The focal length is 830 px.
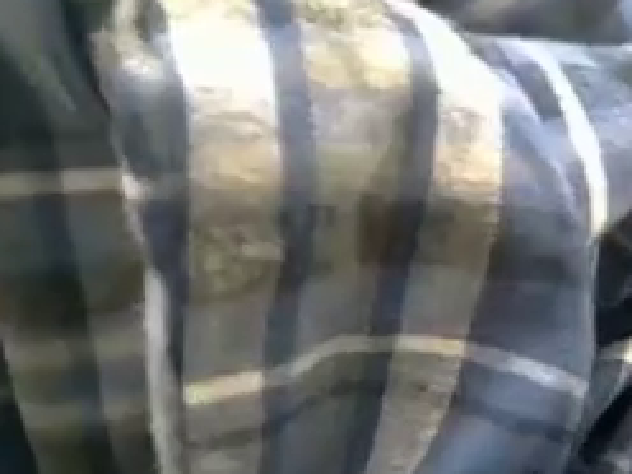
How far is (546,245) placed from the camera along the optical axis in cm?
7.7

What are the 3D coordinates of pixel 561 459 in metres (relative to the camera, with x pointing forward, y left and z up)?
(0.078, -0.024, -0.022)

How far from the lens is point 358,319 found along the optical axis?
80 millimetres

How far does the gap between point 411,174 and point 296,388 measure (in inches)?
0.89

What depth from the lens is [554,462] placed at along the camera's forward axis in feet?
0.255

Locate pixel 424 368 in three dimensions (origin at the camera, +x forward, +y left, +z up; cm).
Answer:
(7.9, -1.0, -1.3)

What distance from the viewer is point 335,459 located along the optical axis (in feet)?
0.261

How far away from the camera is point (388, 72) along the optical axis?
0.255 ft

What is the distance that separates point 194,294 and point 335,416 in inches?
0.68

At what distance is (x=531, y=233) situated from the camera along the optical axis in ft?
0.252

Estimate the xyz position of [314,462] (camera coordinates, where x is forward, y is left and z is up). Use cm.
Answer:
(8.0, 0.0, -2.1)

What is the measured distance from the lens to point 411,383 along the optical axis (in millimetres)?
79

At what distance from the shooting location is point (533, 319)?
0.079 meters

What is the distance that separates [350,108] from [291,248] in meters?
0.014

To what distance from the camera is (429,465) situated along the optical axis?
7.5 centimetres
